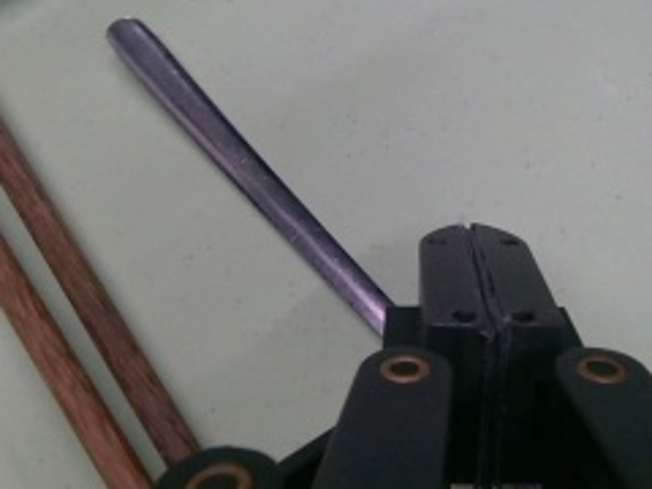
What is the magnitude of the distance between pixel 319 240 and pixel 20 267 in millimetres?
61

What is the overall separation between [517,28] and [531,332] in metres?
0.094

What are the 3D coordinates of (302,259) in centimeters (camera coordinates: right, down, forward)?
(-0.4, 0.3, 12.1)

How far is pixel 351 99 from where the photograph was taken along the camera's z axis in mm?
136

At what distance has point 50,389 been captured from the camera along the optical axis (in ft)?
0.384

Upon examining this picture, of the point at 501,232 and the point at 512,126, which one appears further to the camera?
the point at 512,126

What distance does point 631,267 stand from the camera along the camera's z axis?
0.110m

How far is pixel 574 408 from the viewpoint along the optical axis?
0.200ft

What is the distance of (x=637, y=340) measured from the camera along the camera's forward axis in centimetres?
10.4

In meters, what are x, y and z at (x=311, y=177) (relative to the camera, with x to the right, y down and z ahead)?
(-0.003, -0.014, 0.129)

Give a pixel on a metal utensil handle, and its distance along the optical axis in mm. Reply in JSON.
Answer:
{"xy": [237, 161], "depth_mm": 132}

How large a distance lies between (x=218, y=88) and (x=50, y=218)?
0.046m

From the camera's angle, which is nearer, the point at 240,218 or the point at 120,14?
the point at 240,218

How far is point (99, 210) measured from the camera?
0.132m

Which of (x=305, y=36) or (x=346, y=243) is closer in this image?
(x=346, y=243)

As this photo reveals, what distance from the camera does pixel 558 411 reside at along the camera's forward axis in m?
0.066

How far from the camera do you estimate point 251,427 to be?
0.355 feet

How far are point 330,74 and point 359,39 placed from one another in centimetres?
1.3
